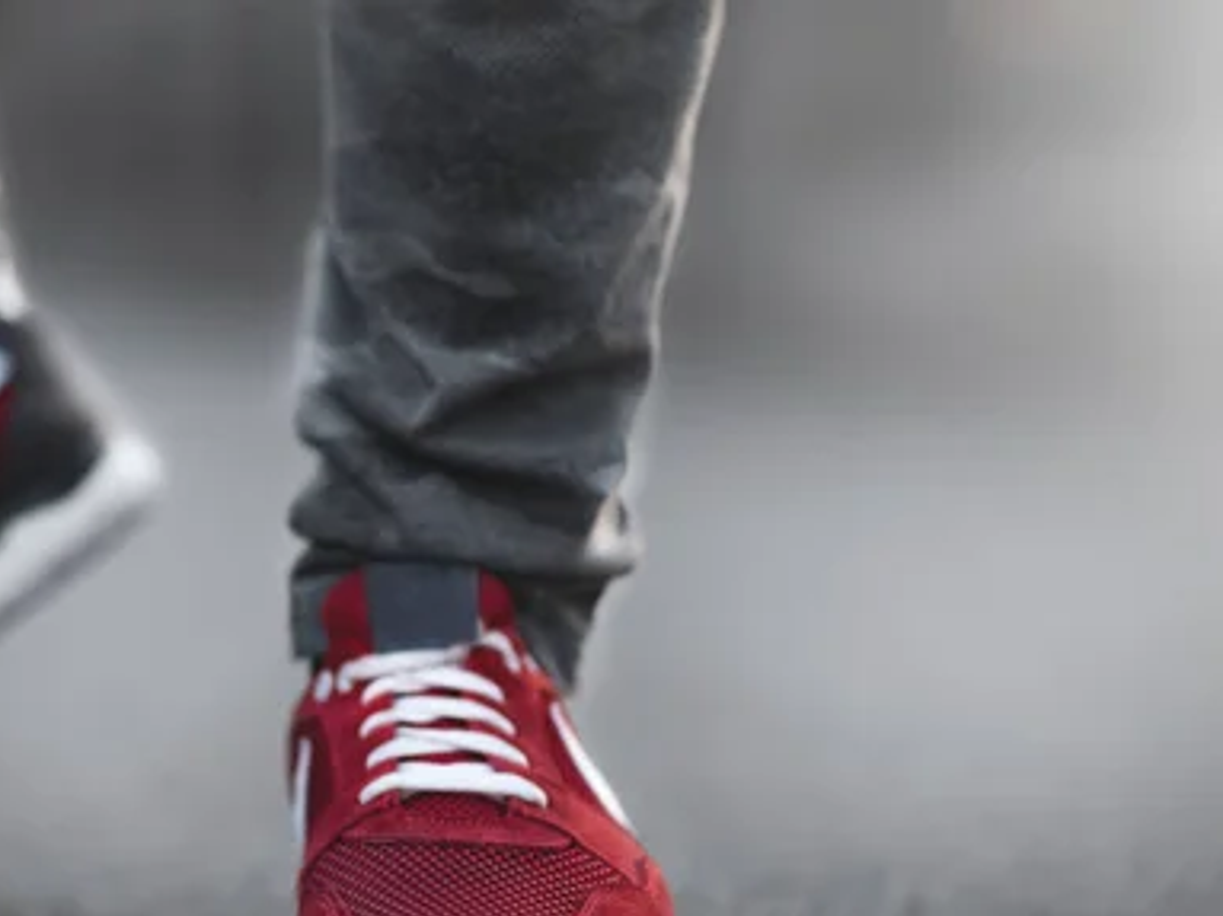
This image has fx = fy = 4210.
Input: does the camera sit more than 300 cm from the point at <518, 604>
(A) Yes (B) No
Output: (B)
Input: Is the point at <110, 467> located more distant from the camera compared to the red mesh panel at pixel <458, 888>?
(A) Yes (B) No
Output: (A)
Input: So how far away from us is the point at <349, 687> in this picture?
(A) 119.3 cm (B) 60.4 cm (C) 30.5 cm (D) 15.5 cm
Output: (A)
Input: Using depth, how far is the red mesh panel at pixel <458, 888> from the point at <349, 687>?
(A) 9.3 cm (B) 19.8 cm (C) 4.4 cm (D) 2.1 cm
Output: (A)
Input: Give me the range from the camera to the point at <403, 767>.
(A) 75.3 cm (B) 115.5 cm
Output: (B)
Input: How far would I have to move to get from the point at <110, 467> to the point at <518, 604> in a straight line?
(A) 23.3 cm (B) 12.5 cm
Output: (A)
